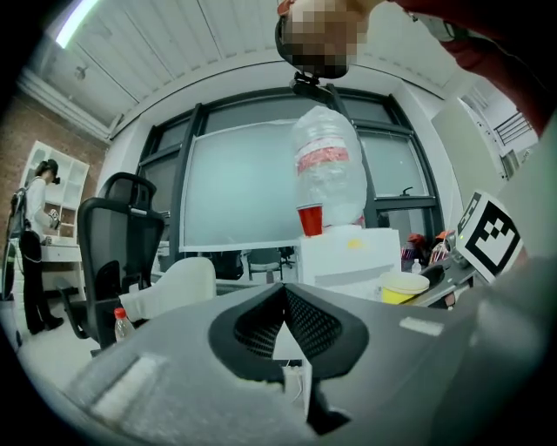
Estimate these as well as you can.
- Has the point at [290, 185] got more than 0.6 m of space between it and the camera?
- yes
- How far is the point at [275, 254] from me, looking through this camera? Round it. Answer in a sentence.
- The estimated depth of the point at [275, 254] from the camera is 1.03 m.
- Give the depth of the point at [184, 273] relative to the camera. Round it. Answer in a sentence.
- The point at [184, 273] lies at roughly 0.40 m from the camera.
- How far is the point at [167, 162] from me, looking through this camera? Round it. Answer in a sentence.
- From the viewpoint of this photo, the point at [167, 162] is 1.23 m away.
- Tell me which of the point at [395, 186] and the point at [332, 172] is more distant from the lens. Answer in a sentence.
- In terms of distance to the camera, between the point at [395, 186] and the point at [332, 172] the larger belongs to the point at [395, 186].
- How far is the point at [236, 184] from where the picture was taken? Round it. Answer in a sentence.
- From the lens, the point at [236, 184] is about 1.09 m away.
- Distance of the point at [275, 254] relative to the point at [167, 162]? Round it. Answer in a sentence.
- Taking depth into account, the point at [167, 162] and the point at [275, 254] are 1.66 m apart.
